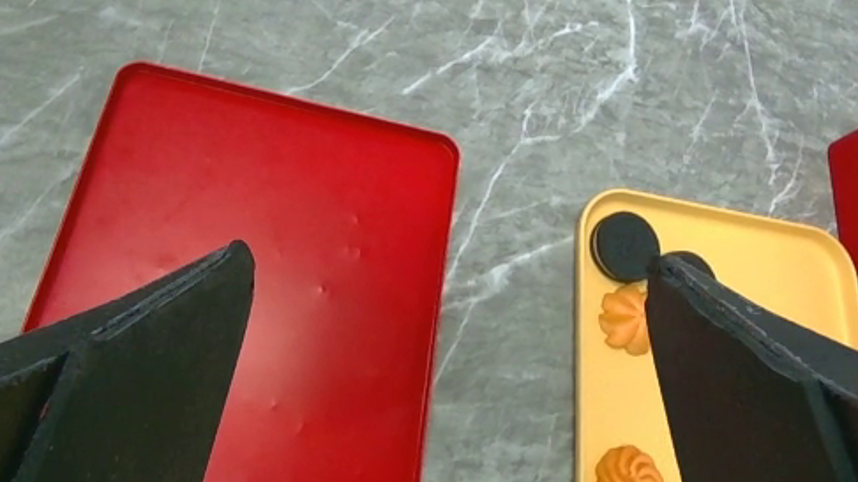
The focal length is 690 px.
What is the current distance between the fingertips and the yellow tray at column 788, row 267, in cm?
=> approx 41.0 centimetres
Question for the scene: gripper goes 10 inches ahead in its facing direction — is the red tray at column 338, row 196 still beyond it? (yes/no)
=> no
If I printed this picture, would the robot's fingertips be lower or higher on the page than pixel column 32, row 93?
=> In the picture, the robot's fingertips appear lower than pixel column 32, row 93.
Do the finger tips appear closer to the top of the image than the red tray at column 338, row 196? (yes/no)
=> No.
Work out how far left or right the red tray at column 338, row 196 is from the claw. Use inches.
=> About 3.0 inches left.
